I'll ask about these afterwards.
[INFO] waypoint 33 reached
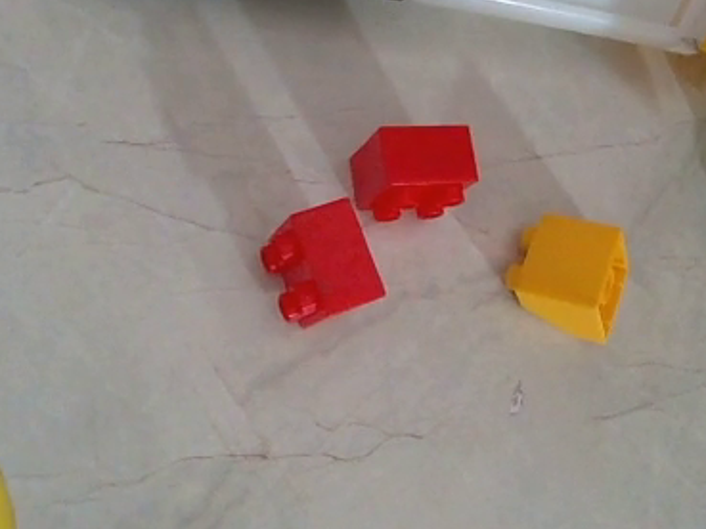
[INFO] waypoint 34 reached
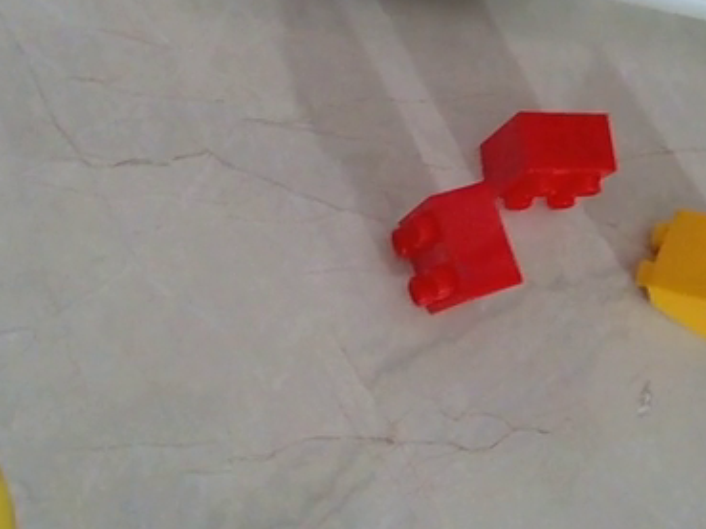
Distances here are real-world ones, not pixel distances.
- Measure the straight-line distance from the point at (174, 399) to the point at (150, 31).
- 4.5 in.
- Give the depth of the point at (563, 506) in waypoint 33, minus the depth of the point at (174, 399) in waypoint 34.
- 1.7 in.
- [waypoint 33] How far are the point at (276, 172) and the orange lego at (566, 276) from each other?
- 4.1 in.
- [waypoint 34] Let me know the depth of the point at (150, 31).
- 9.2 in.
